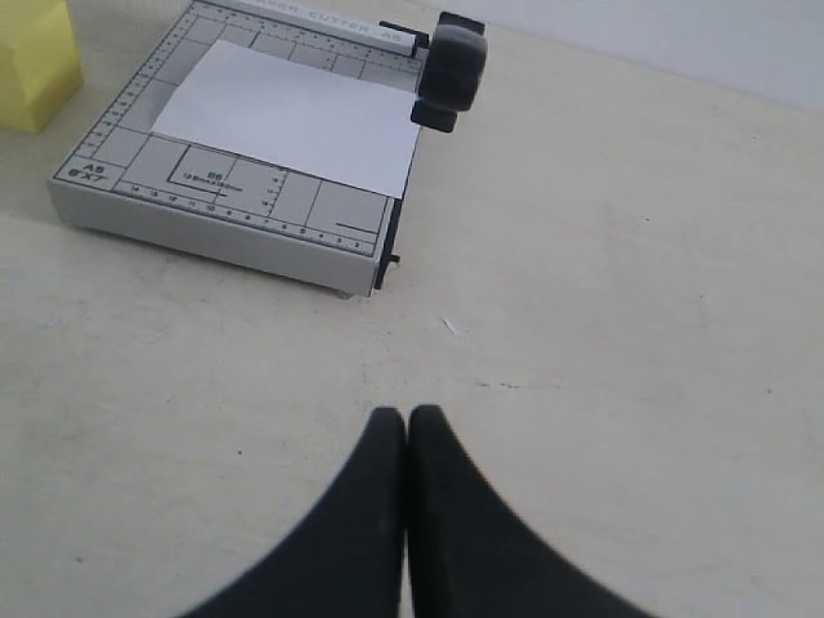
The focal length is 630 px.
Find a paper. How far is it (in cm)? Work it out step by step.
Position in the image: (250, 103)
Endpoints: (182, 85), (413, 148)
Apparent span = √((413 - 182)² + (148 - 85)²) = 239 px
Physical span ≈ 15.0 cm
Distance from the camera = focal length · physical span / apparent span = 630 · 15.0 / 239 = 39.5 cm
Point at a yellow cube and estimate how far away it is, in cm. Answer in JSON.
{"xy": [41, 71], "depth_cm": 39.6}
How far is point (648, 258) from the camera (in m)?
0.440
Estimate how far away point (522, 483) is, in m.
0.316
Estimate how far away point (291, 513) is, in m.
0.285
